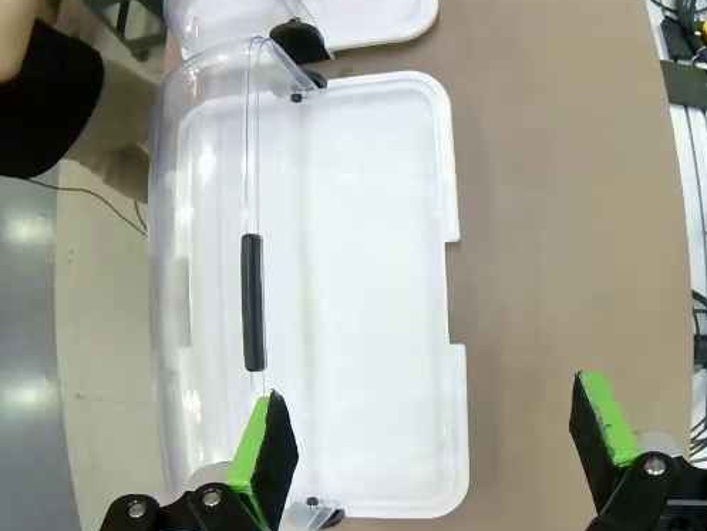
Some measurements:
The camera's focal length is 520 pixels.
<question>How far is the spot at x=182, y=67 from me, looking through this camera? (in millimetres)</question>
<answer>388 millimetres</answer>
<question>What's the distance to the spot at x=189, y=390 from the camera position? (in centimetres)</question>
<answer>38.5 centimetres</answer>
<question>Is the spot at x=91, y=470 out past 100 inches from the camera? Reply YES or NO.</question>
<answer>NO</answer>
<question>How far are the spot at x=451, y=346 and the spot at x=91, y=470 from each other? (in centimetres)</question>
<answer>169.6 centimetres</answer>
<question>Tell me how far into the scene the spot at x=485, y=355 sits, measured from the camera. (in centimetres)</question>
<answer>50.0 centimetres</answer>
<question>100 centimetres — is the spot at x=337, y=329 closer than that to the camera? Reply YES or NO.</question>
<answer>YES</answer>
